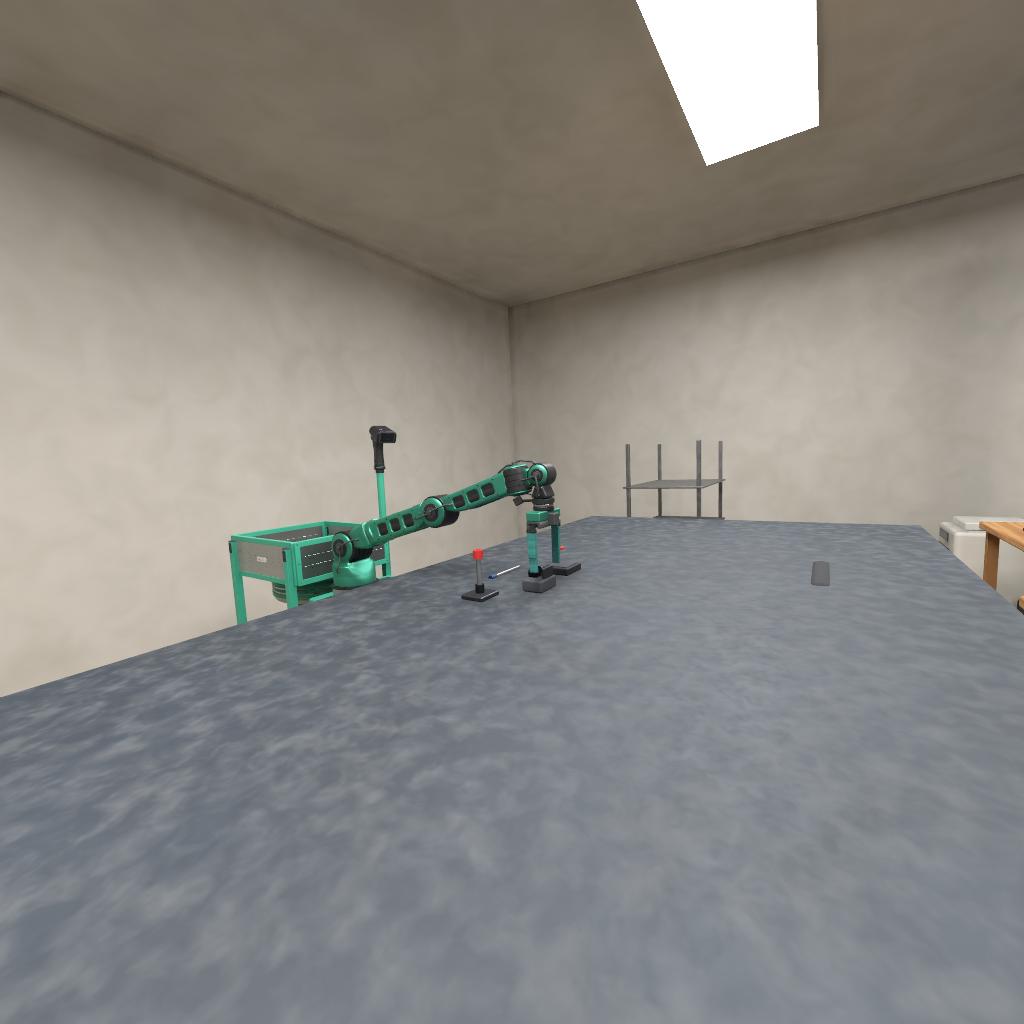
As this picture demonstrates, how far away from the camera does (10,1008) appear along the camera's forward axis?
1.215 ft

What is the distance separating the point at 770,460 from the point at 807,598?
4548 mm

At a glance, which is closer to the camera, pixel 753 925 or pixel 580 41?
pixel 753 925

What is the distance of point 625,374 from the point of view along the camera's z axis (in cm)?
601.3

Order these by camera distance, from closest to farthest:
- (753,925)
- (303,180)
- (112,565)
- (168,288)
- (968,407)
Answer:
(753,925), (112,565), (168,288), (303,180), (968,407)

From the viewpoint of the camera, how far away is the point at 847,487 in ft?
16.01

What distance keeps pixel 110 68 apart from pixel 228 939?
3958 mm

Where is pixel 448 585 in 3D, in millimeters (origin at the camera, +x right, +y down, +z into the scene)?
(-212, 246, 1576)

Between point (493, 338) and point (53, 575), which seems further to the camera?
point (493, 338)

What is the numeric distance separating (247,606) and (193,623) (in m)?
0.40

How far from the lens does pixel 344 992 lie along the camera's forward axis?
37.1 centimetres

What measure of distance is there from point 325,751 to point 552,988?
44.1 cm

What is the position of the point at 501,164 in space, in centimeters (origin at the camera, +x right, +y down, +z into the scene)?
(-7.8, -258.5, 351.0)

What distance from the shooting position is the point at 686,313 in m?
5.53

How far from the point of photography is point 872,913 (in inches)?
16.27

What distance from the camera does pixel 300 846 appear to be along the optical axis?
51.6cm

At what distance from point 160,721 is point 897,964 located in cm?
98.8

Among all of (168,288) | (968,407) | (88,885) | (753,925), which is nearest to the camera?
(753,925)

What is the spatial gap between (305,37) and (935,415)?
5.64 meters

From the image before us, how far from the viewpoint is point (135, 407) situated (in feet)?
10.44

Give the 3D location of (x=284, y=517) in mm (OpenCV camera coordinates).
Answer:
(-1967, 48, 4079)

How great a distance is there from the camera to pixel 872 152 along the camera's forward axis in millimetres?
3576
